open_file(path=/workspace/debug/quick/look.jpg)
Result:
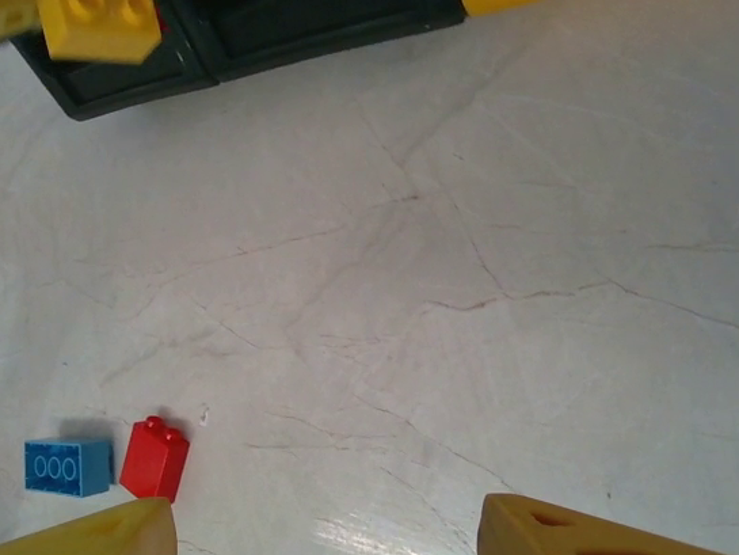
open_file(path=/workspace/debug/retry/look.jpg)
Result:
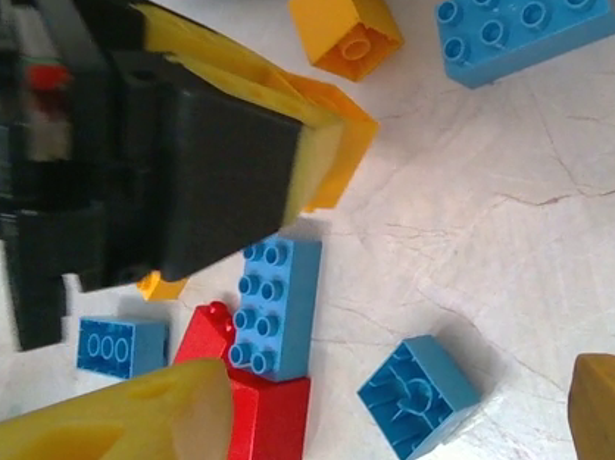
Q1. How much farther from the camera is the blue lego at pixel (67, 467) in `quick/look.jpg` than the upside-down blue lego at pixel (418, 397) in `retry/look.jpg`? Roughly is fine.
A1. 4 inches

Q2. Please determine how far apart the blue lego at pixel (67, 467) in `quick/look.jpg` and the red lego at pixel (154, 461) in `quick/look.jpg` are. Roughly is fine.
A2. 3 inches

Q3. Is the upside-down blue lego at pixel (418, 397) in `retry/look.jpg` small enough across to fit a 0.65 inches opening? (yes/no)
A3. no

